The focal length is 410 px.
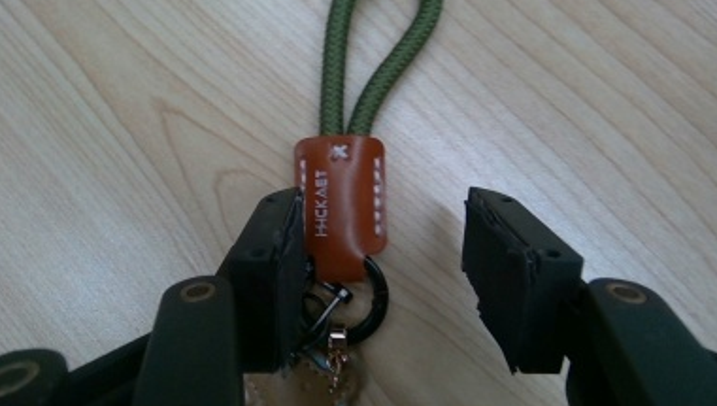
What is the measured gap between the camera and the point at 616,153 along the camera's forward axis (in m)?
0.122

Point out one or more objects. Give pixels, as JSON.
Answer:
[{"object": "dark metal ring", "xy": [372, 297]}]

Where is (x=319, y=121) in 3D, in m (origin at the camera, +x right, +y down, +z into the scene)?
(-0.012, -0.025, 0.126)

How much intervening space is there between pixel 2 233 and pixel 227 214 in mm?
72

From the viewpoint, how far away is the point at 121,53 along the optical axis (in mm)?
130

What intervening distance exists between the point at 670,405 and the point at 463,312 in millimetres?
73

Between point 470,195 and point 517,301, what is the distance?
0.032 m

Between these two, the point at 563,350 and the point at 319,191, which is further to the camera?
the point at 319,191

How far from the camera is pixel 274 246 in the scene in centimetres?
7.1

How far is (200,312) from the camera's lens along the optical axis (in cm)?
6.1

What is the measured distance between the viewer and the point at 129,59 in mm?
130

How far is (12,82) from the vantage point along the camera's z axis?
13.0 cm

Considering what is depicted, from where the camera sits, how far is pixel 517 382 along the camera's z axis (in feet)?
0.386

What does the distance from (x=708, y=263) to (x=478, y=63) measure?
0.288 ft

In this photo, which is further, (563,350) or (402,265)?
(402,265)

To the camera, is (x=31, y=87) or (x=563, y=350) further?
(x=31, y=87)

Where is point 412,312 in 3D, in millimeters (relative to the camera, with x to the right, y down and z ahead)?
(16, 32, 120)

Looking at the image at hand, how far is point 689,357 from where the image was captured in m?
0.054
